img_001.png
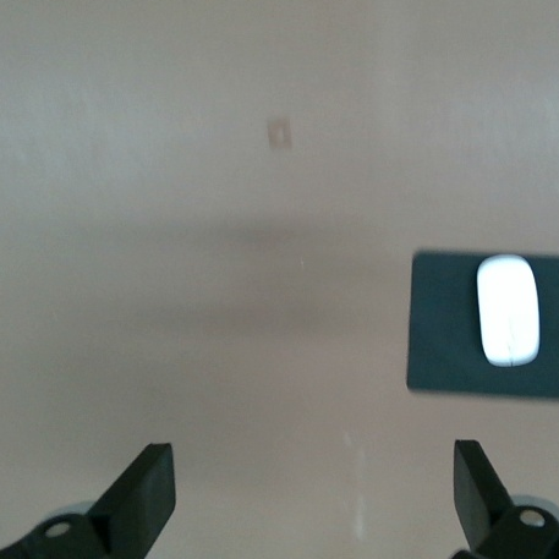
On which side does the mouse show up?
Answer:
Right
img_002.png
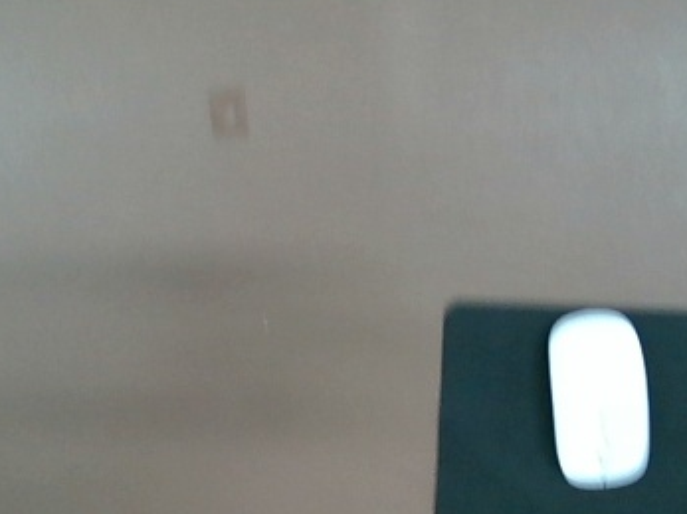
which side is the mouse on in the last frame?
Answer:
Right
